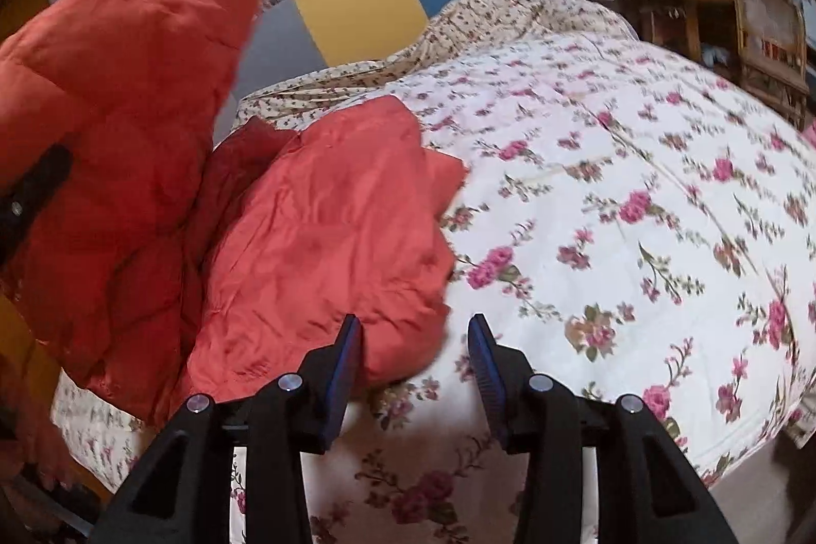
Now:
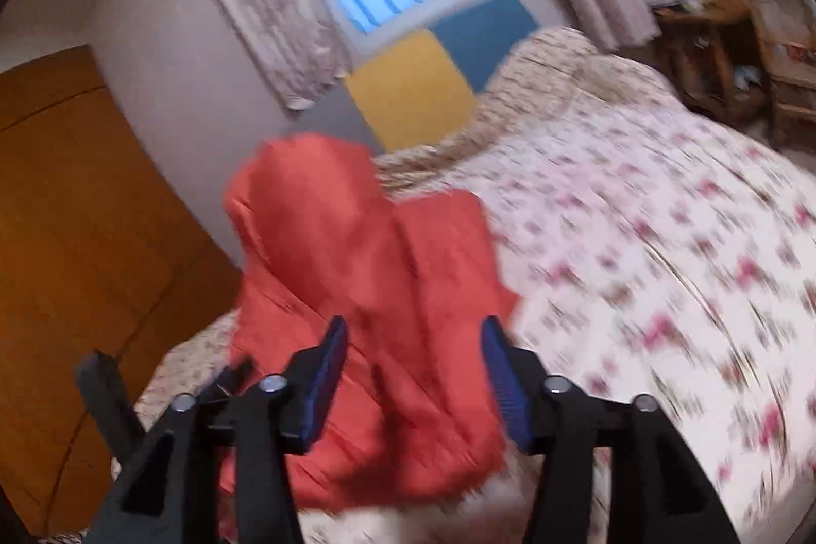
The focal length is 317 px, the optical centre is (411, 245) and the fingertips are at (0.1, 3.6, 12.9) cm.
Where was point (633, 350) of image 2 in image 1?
[608, 217]
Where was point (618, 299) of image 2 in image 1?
[583, 171]
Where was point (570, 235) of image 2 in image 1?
[523, 119]
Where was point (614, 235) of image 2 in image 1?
[574, 122]
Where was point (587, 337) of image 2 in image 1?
[551, 204]
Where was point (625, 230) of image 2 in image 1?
[586, 119]
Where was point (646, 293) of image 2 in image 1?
[613, 167]
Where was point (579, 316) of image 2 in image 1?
[539, 184]
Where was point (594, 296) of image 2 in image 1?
[555, 168]
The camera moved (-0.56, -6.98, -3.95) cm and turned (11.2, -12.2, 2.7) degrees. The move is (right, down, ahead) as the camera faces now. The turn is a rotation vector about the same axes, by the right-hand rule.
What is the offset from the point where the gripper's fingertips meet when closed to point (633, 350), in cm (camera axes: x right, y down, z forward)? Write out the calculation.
Match in image 1: (608, 217)
Lens distortion: too large to triangulate
Depth by eye ~ 18.3 cm
Right of the camera ~ 16.6 cm
Down from the camera ~ 7.8 cm
From the fingertips = (right, down, depth) - fingertips = (16.6, 7.8, 18.3) - (0.1, 3.6, 12.9) = (16.5, 4.2, 5.4) cm
If I closed now, would that point be between the fingertips? no
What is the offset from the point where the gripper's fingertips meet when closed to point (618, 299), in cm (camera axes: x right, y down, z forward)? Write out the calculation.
Match in image 1: (583, 171)
Lens distortion: too large to triangulate
Depth by eye ~ 22.5 cm
Right of the camera ~ 17.7 cm
Down from the camera ~ 4.6 cm
From the fingertips = (right, down, depth) - fingertips = (17.7, 4.6, 22.5) - (0.1, 3.6, 12.9) = (17.6, 1.0, 9.6) cm
If I closed now, would that point be between the fingertips? no
